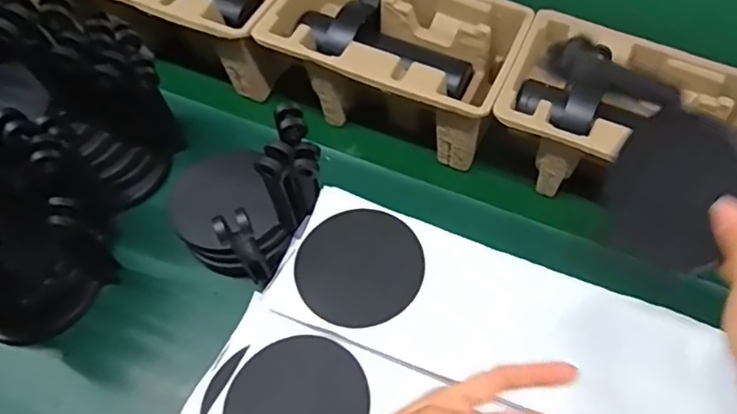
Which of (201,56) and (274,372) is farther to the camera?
(201,56)

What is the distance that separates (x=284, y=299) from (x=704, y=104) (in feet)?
1.293

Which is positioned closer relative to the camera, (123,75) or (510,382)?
(510,382)

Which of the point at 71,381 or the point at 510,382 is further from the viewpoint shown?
the point at 71,381

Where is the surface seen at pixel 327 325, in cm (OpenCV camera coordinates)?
(-2.7, 8.6, 44.0)

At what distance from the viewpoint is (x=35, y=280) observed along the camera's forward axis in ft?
1.620

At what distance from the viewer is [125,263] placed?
0.560m

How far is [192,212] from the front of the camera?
558 mm

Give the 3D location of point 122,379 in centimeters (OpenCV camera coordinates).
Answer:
(-19.6, 14.1, 52.2)

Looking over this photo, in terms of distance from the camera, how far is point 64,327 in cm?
53.3

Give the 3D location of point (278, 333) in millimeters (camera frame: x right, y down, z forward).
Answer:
(-62, 91, 442)

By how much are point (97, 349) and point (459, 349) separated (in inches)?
11.95

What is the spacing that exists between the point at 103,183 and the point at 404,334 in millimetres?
313

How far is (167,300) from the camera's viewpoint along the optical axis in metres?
0.556

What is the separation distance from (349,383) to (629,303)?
209mm

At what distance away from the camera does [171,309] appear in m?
0.552

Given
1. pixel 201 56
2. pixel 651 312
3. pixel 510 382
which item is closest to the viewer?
pixel 510 382

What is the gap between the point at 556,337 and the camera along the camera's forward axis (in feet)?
1.395

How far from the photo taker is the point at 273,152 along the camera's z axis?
1.450ft

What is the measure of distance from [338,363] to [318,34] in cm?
30.0

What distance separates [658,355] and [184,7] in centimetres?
49.9

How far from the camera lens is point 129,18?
650 millimetres

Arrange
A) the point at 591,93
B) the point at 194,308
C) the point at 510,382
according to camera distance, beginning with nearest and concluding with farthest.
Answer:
the point at 510,382
the point at 591,93
the point at 194,308
